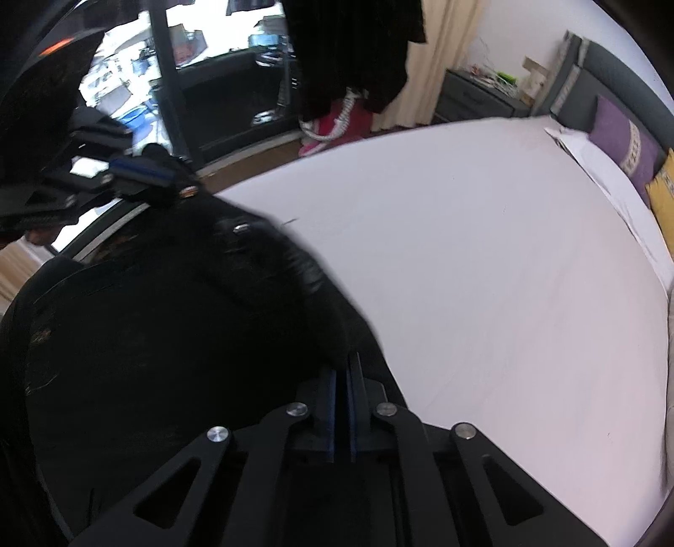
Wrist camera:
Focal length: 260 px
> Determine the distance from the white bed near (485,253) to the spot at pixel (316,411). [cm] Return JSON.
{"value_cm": 28.5}
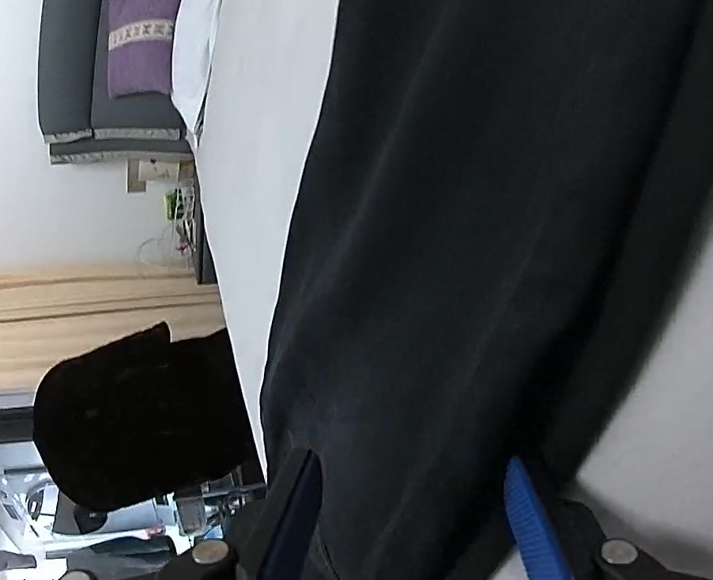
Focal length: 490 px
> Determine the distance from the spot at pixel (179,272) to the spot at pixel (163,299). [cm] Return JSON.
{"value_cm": 24.7}
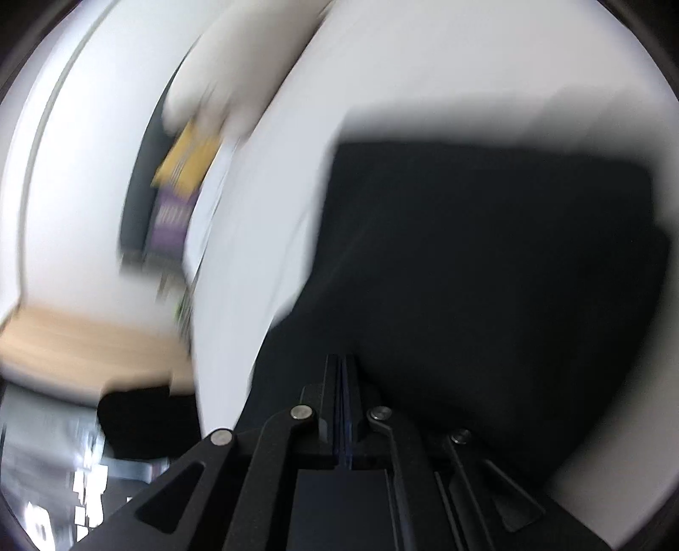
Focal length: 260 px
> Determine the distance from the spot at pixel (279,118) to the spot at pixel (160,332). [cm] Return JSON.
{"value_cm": 225.3}
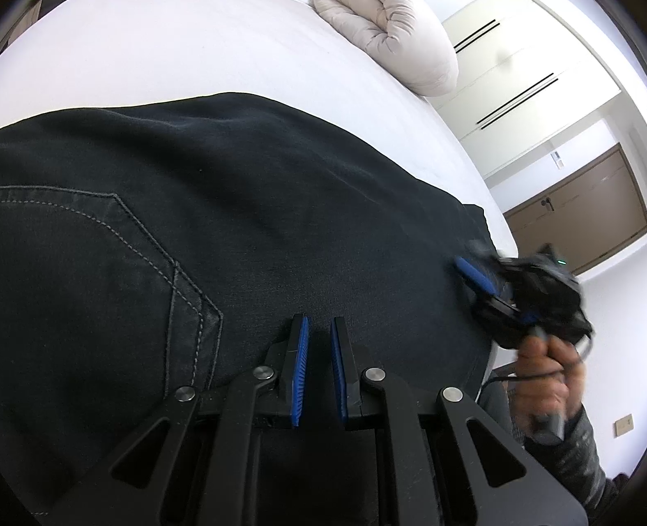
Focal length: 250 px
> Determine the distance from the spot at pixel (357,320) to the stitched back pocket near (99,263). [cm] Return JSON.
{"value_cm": 13.4}
